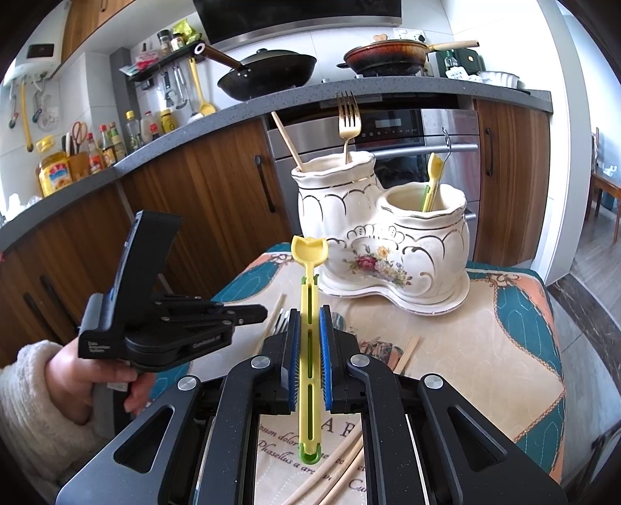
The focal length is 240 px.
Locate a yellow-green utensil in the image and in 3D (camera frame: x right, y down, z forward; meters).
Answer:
(309, 349), at (-0.001, 0.043, 0.104)

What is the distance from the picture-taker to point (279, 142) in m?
0.52

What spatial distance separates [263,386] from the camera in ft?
0.23

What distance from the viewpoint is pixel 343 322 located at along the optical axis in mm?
244

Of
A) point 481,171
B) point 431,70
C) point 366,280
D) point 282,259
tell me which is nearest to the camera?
point 366,280

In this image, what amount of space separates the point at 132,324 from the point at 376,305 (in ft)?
0.76

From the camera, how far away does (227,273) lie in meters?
0.69

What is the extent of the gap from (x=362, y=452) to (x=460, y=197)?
21.5 cm

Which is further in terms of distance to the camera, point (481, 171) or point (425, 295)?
point (481, 171)

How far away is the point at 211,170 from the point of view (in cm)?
53.7

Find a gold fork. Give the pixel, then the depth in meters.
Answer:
[348, 120], 0.238 meters

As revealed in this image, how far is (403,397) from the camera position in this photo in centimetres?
6.3

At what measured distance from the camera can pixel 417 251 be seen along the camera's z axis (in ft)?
0.58

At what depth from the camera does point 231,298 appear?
1.046 ft

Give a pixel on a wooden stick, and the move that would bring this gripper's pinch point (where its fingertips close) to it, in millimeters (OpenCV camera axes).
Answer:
[287, 141], offset (-25, -154, 95)

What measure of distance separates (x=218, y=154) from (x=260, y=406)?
582 mm

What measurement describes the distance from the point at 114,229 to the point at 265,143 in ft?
1.62

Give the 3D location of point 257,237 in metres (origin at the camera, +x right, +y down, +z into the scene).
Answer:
(-0.144, -0.053, 0.637)

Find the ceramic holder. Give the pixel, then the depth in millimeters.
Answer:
(382, 248), 202 millimeters

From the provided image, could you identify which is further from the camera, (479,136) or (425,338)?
(479,136)

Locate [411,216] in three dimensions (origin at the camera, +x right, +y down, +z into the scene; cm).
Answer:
(7.7, -3.0, 16.9)
